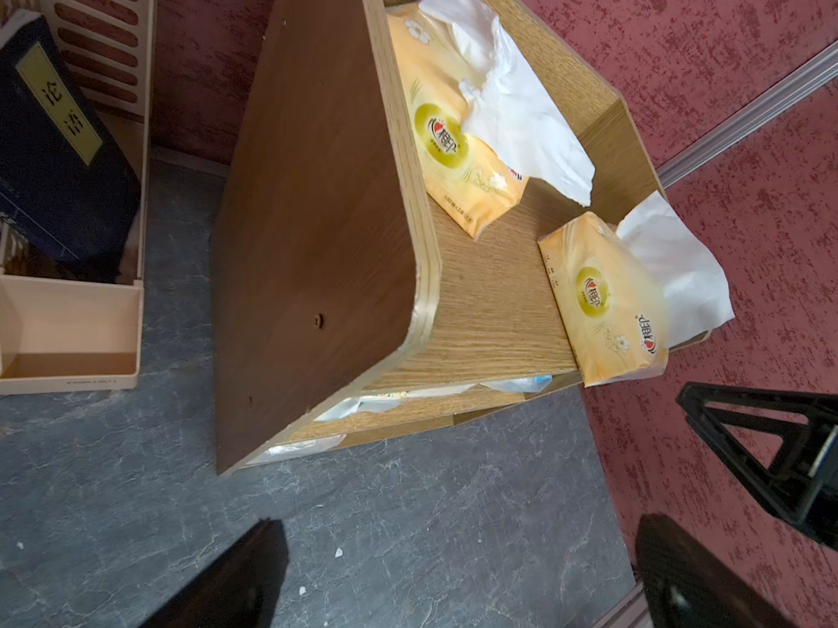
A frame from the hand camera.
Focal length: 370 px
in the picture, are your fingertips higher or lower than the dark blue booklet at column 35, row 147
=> lower
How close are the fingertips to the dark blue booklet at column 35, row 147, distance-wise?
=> 430 millimetres
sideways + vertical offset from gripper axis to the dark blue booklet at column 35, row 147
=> left by 336 millimetres and up by 74 millimetres
